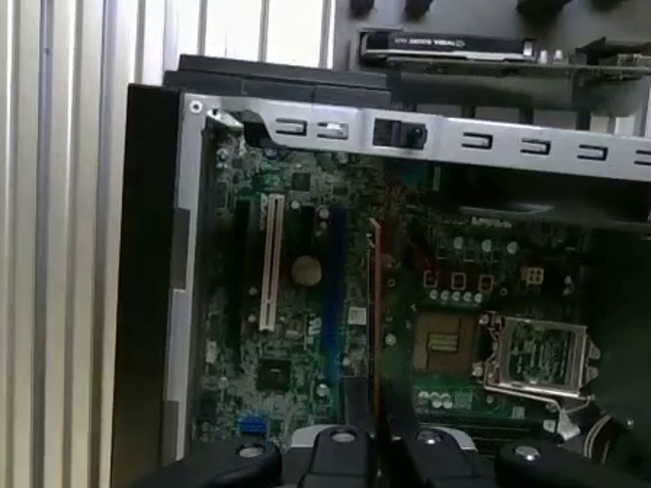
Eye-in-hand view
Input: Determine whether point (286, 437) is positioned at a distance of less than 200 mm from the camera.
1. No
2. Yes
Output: 1
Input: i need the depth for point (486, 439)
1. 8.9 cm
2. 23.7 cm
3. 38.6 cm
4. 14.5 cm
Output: 3
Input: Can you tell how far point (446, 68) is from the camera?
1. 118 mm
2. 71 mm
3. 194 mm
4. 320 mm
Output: 4
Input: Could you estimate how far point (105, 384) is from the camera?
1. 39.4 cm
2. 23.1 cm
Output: 1
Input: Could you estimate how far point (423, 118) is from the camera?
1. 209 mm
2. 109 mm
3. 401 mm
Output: 1
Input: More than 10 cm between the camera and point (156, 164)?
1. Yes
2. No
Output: 1
